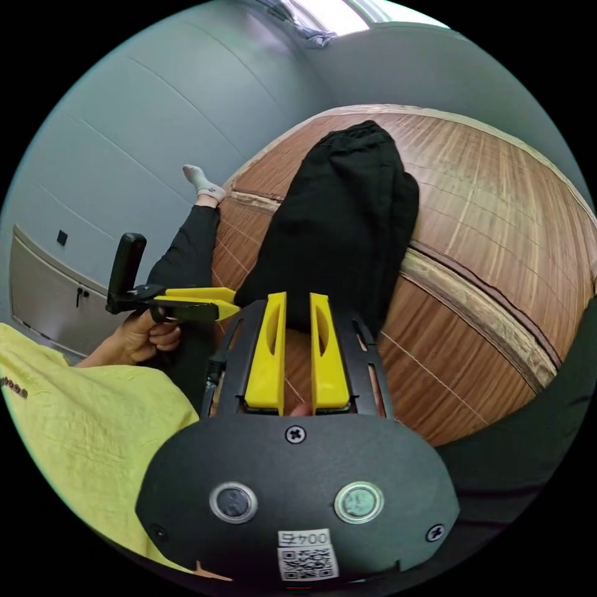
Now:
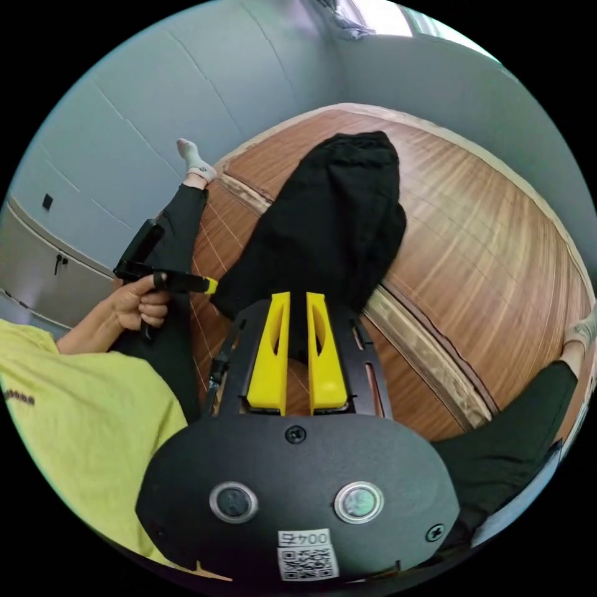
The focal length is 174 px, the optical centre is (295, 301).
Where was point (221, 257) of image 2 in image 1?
[240, 260]
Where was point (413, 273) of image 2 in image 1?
[439, 230]
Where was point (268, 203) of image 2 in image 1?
[279, 203]
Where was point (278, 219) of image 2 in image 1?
[291, 209]
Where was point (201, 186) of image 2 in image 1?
[213, 205]
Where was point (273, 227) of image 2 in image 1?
[288, 217]
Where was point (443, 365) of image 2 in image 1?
[500, 319]
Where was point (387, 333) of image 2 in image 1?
[432, 291]
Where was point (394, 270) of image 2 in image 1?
[420, 230]
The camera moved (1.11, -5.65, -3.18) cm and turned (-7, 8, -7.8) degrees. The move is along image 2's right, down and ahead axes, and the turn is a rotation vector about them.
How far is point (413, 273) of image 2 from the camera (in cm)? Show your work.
Same point in image 1: (439, 230)
Lens distortion: too large to triangulate
Depth ≈ 24.0 cm
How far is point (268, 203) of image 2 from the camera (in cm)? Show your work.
Same point in image 1: (279, 203)
Lens distortion: too large to triangulate
Depth ≈ 38.9 cm
